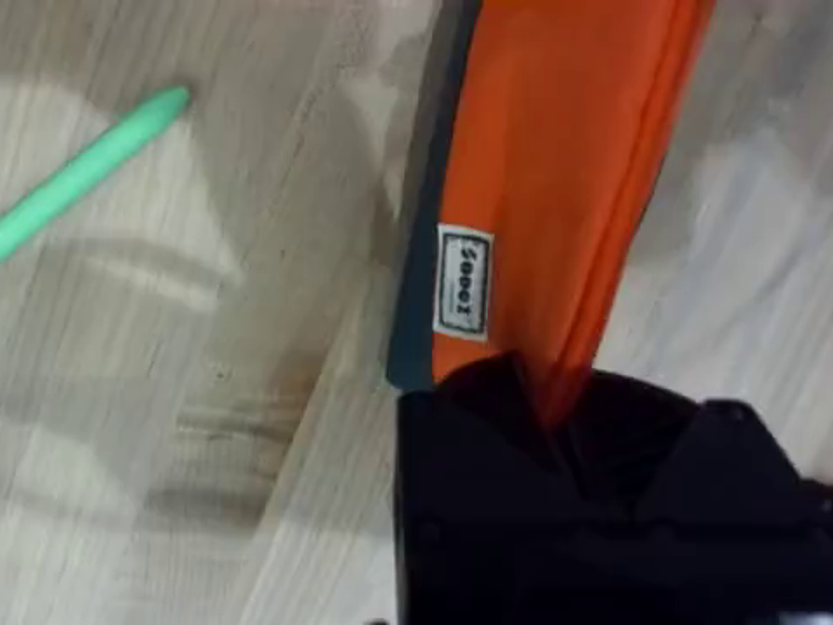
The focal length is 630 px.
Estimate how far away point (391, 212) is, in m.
0.24
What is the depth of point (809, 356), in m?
0.33
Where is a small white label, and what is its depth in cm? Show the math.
Location: (462, 297)
Opposite edges: (460, 338), (465, 229)
Size in the image = sqrt((465 - 460)**2 + (338 - 229)**2) = 109 px
Actual size ~ 3.5 cm
Distance = focal length * actual size / size in the image = 630 * 3.5 / 109 = 20.2 cm
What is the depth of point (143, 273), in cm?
21.9
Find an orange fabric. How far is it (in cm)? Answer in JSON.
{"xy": [577, 61], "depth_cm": 16.9}
